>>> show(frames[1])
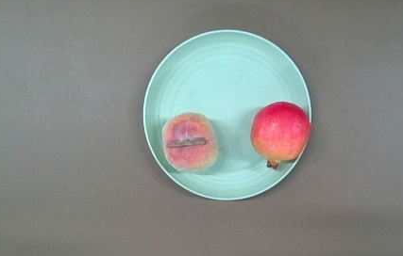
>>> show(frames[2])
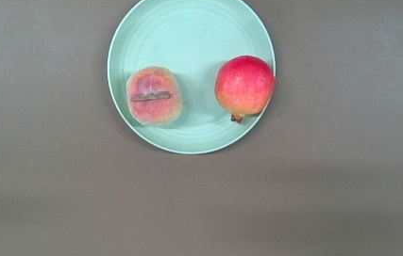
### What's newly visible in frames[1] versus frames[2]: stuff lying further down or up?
up

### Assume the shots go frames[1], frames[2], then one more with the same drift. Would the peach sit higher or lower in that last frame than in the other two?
higher

